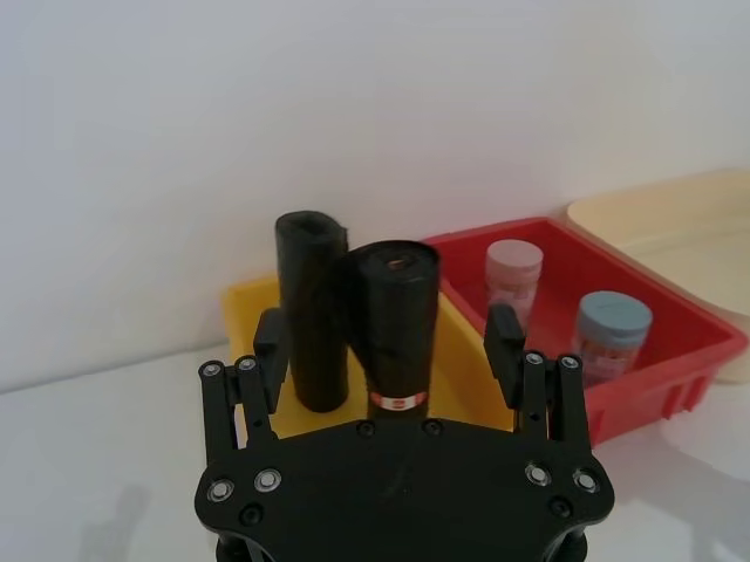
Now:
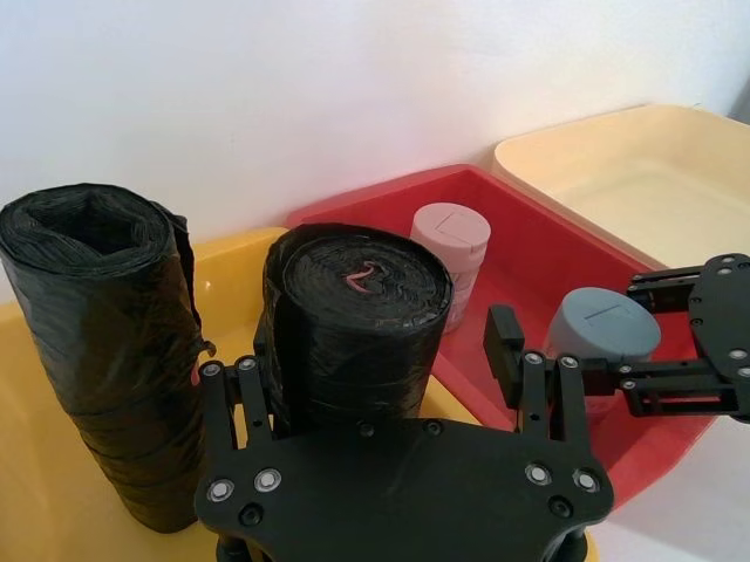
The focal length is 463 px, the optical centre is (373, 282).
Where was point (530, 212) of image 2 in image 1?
[587, 251]
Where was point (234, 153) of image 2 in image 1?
[372, 206]
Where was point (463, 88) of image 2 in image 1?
[538, 161]
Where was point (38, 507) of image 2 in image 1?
hidden
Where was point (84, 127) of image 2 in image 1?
[295, 190]
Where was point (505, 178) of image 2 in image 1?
[573, 227]
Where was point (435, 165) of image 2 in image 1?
[518, 217]
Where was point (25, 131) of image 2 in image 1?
[269, 193]
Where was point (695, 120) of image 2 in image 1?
out of view
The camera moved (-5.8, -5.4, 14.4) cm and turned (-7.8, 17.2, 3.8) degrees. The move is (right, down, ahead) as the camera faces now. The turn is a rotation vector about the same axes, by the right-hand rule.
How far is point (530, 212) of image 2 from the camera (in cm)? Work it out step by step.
Match in image 1: (587, 251)
Lens distortion: small
With the camera's turn undone = (587, 251) rotated by (7.8, -17.2, -3.8) degrees = (433, 183)
Disparity in x = 433 - 530 = -97 px
Pixels from centre = 433 - 373 = 60 px
Depth = (focal length * move right - pixels from centre * move ahead) / disparity = (463 * (-5.8) - 60 * 14.4) / (-97) = (-2685.4 - 864) / (-97) = -3549.4 / (-97) = 36.6 cm
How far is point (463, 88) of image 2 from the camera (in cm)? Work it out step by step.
Match in image 1: (538, 161)
Lens distortion: small
With the camera's turn undone = (538, 161) rotated by (7.8, -17.2, -3.8) degrees = (386, 93)
Disparity in x = 386 - 463 = -77 px
Pixels from centre = 386 - 373 = 13 px
Depth = (focal length * move right - pixels from centre * move ahead) / disparity = (463 * (-5.8) - 13 * 14.4) / (-77) = (-2685.4 - 187.2) / (-77) = -2872.6 / (-77) = 37.3 cm
